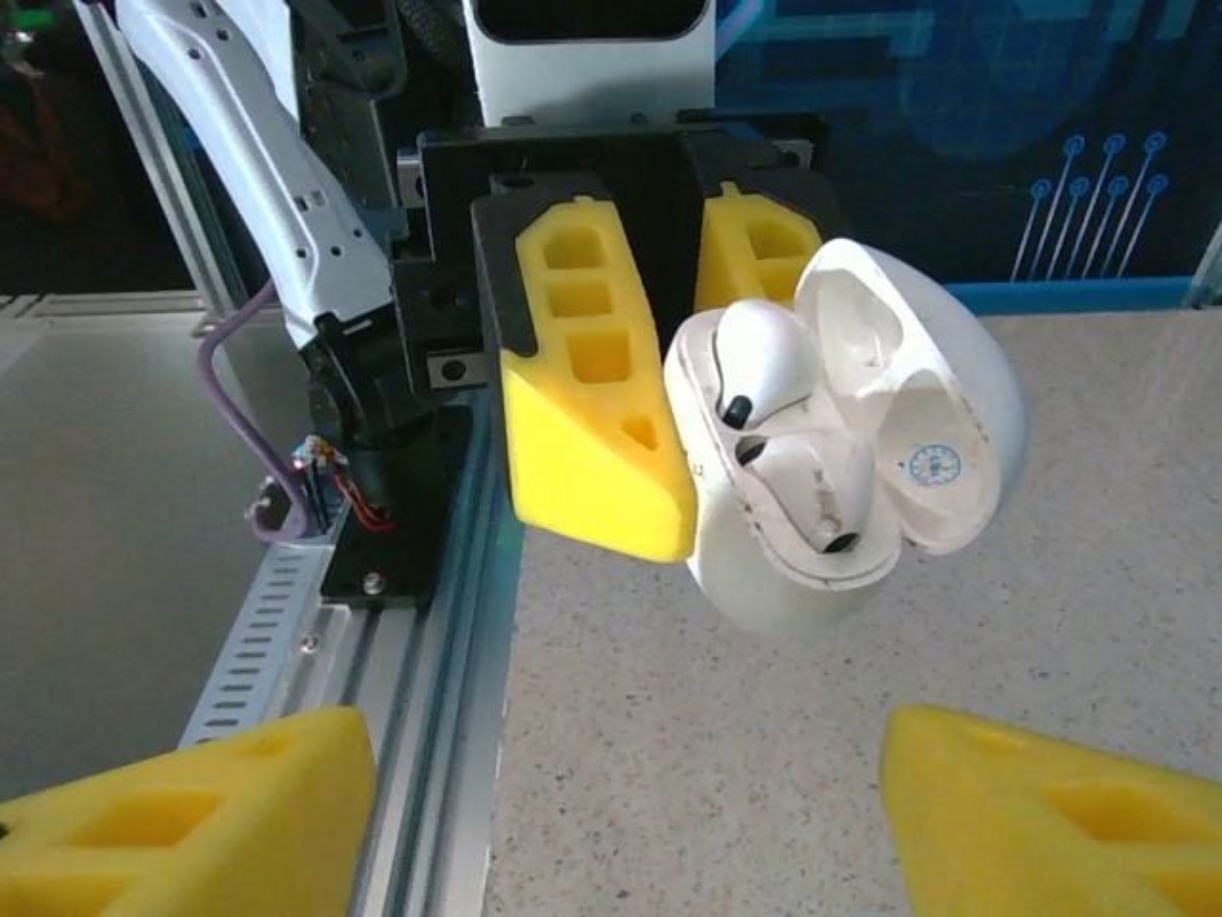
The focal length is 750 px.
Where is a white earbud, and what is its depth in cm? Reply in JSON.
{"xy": [816, 472], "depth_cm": 8.9}
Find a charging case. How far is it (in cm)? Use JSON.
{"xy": [913, 377], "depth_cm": 9.5}
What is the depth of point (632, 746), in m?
0.39
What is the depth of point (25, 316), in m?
0.77
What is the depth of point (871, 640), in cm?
42.9
